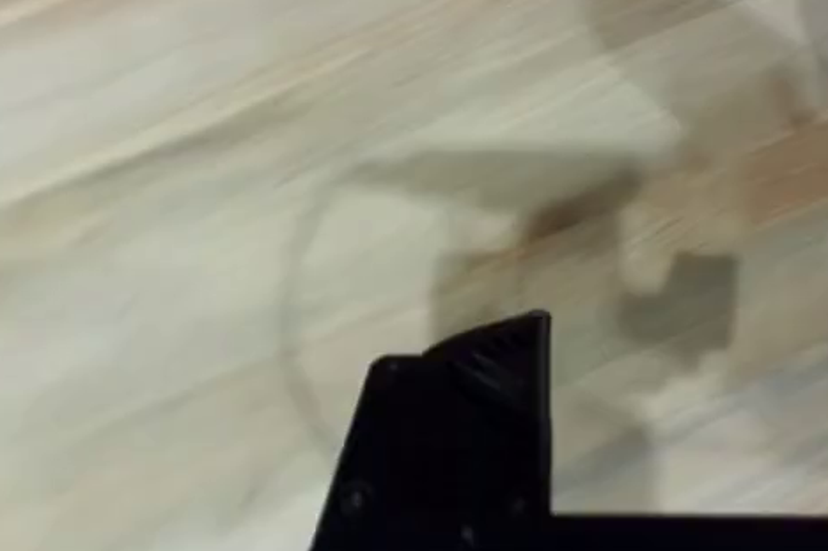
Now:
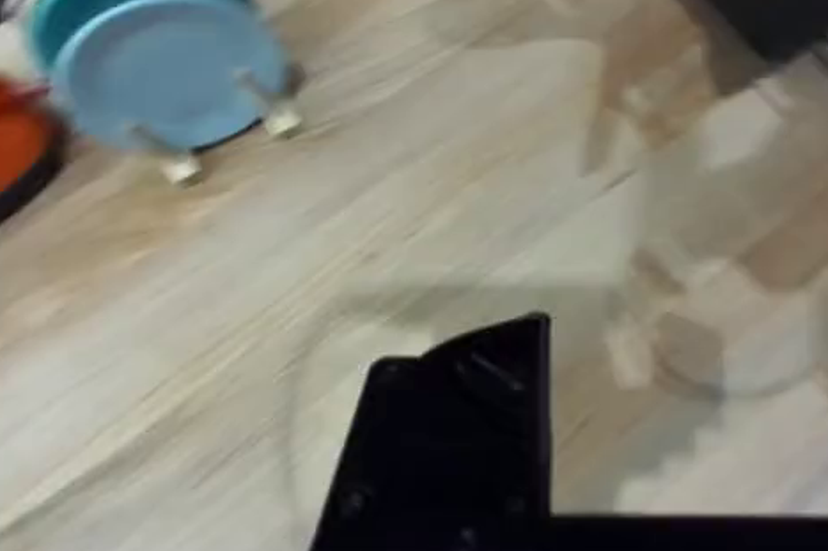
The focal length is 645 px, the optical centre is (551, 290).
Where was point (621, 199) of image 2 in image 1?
[768, 10]
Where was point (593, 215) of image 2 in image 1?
[734, 19]
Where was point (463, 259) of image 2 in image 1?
[591, 28]
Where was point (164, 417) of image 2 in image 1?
[262, 106]
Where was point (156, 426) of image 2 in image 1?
[253, 113]
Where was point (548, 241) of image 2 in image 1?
[682, 34]
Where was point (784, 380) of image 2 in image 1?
out of view
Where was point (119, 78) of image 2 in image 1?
out of view
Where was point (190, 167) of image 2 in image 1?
out of view
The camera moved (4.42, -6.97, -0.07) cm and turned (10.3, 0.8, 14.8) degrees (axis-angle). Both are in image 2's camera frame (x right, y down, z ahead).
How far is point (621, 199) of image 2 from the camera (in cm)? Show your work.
In image 1: (768, 10)
Lens distortion: small
Without the rotation = (768, 10) rotated by (-10.3, -0.8, -14.8) degrees = (686, 98)
Parallax in y = 98 - 199 = -101 px
Pixels from centre = 98 - 290 = -192 px
Depth = (focal length · move down - pixels from centre · move ahead) / parallax = (645 · (-6.97) - (-192) · (-0.07)) / (-101) = (-4495.65 - 13.44) / (-101) = -4509.09 / (-101) = 44.6 cm
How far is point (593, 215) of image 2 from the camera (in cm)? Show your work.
In image 1: (734, 19)
Lens distortion: small
Without the rotation = (734, 19) rotated by (-10.3, -0.8, -14.8) degrees = (658, 113)
Parallax in y = 113 - 215 = -102 px
Pixels from centre = 113 - 290 = -177 px
Depth = (focal length · move down - pixels from centre · move ahead) / parallax = (645 · (-6.97) - (-177) · (-0.07)) / (-102) = (-4495.65 - 12.39) / (-102) = -4508.04 / (-102) = 44.2 cm
